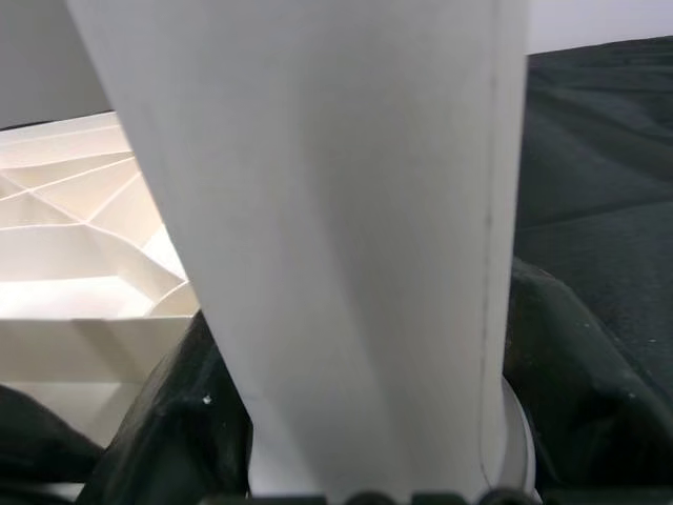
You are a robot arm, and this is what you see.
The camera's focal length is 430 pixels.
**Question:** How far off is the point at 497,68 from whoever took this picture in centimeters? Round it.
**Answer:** 5

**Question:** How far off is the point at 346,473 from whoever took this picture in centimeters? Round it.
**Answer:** 6

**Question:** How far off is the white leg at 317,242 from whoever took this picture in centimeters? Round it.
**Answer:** 6

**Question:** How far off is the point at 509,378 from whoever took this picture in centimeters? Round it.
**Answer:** 7

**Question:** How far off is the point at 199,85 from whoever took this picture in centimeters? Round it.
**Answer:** 5

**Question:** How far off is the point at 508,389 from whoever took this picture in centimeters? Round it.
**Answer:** 7

